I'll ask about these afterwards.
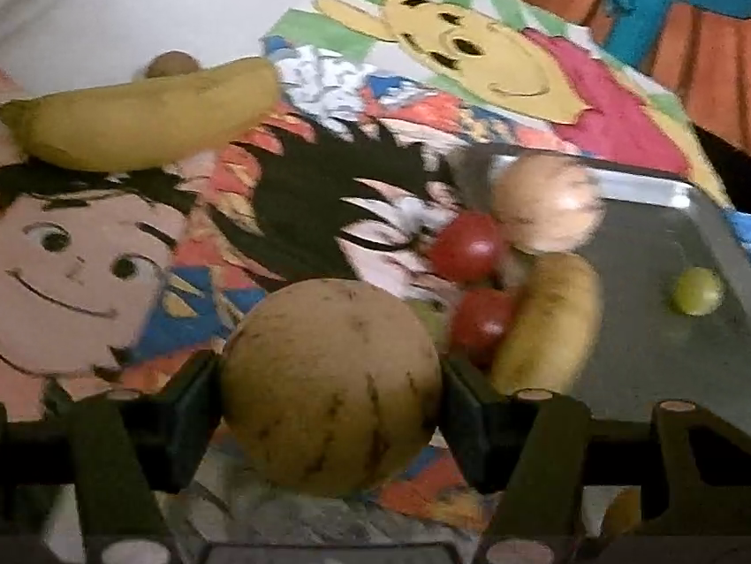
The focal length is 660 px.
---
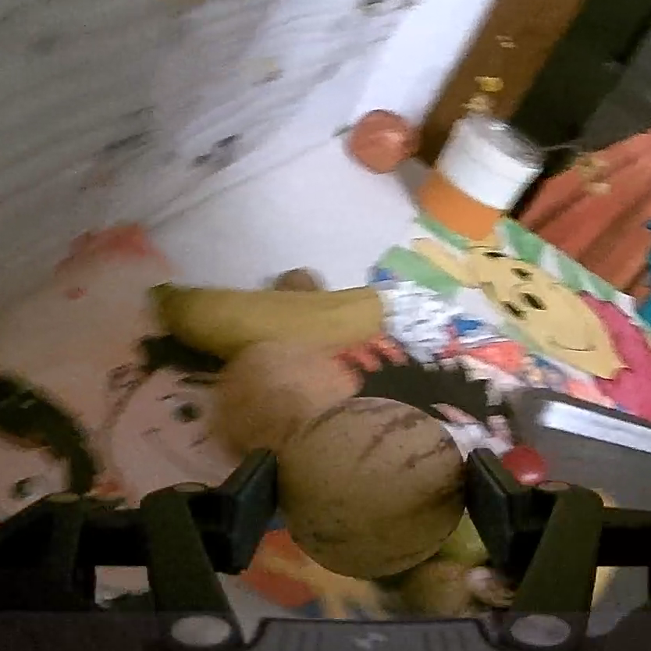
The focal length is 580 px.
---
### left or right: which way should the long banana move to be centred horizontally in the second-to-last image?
right

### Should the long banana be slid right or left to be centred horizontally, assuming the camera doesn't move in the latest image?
right

